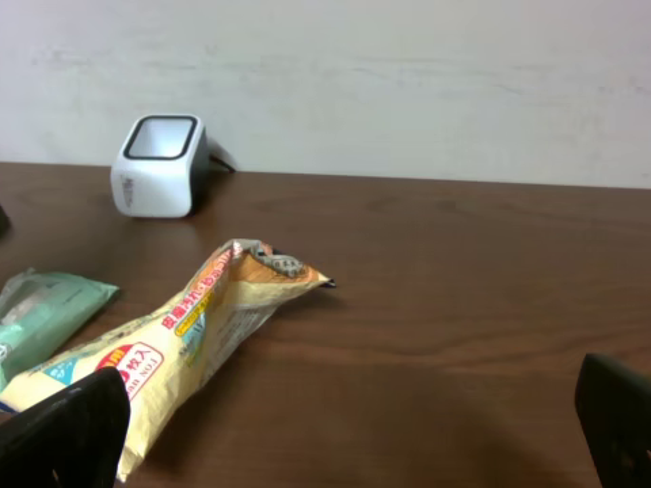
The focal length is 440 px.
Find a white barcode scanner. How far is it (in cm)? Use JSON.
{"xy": [162, 163], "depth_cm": 47.5}
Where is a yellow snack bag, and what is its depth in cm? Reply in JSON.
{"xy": [167, 350], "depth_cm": 23.5}
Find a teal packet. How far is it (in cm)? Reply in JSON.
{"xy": [11, 334], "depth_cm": 29.0}
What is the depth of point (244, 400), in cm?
29.0
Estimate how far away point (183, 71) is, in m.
0.556
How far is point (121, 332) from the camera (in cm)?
26.5
